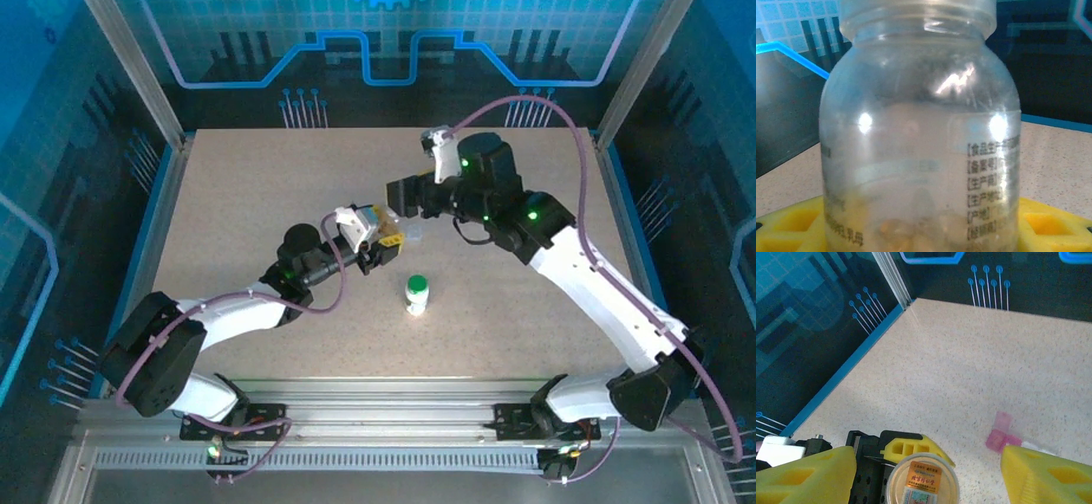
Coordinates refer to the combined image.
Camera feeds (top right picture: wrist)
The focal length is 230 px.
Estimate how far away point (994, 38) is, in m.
0.624
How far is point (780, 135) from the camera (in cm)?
51.7
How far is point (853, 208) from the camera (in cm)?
4.9
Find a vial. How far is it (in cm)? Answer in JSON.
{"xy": [919, 130], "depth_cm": 4.7}
